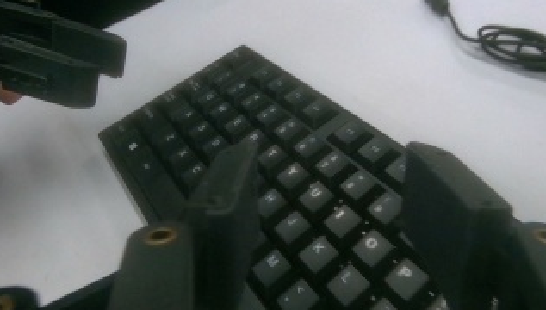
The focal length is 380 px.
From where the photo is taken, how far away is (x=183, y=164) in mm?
224

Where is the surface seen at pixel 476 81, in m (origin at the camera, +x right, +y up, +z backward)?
(0.137, 0.049, -0.242)

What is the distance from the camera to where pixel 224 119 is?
0.241 meters

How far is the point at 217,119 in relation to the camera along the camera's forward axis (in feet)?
0.793

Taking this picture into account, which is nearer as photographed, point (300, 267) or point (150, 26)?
point (300, 267)

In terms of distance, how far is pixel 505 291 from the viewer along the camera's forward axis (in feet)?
0.219

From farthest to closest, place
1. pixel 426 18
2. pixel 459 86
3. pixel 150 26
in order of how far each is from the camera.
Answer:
1. pixel 150 26
2. pixel 426 18
3. pixel 459 86

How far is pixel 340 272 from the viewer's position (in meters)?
0.157

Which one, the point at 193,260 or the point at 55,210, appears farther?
the point at 55,210

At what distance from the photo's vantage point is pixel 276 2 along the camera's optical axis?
0.376 m

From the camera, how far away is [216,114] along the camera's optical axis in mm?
244

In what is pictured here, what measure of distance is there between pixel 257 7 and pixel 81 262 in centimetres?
27.8

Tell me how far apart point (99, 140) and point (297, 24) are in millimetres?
193

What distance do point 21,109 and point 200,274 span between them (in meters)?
0.342

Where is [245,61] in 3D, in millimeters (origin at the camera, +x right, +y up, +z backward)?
(-20, 71, -283)

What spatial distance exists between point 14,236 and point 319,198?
0.194 meters

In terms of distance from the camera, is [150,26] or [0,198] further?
[150,26]

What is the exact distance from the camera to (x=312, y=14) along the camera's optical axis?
0.346 m

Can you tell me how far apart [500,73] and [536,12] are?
84mm

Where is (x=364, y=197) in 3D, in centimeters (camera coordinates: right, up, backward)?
(4.4, -2.0, -17.8)

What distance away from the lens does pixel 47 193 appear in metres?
0.262

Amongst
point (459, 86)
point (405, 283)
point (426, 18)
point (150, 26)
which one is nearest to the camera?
point (405, 283)

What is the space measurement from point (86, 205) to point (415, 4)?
305mm
